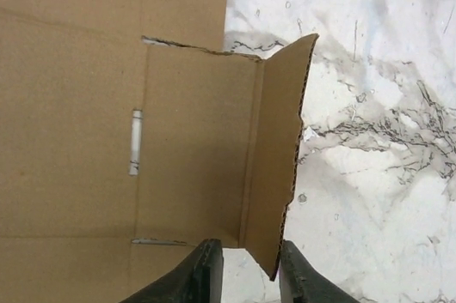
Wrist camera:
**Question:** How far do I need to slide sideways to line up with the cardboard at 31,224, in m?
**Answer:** 0.094 meters left or so.

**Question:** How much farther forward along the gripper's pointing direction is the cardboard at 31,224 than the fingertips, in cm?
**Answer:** Around 1.3 centimeters to go.

